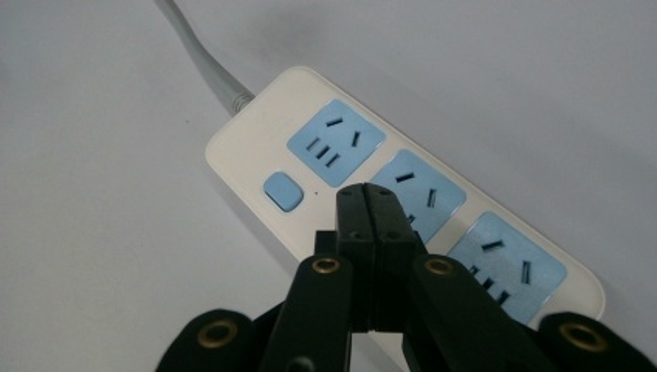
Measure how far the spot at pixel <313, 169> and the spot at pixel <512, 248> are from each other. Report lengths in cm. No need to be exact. I'd say 8 cm.
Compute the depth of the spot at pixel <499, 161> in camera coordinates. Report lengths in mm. Estimated at 165 mm.
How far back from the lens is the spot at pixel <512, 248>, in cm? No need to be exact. Roughly 12 cm.
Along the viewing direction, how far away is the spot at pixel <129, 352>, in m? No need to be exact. 0.16 m.
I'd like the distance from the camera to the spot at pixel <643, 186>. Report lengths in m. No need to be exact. Approximately 0.15 m.
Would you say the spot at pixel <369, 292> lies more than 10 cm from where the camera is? No.
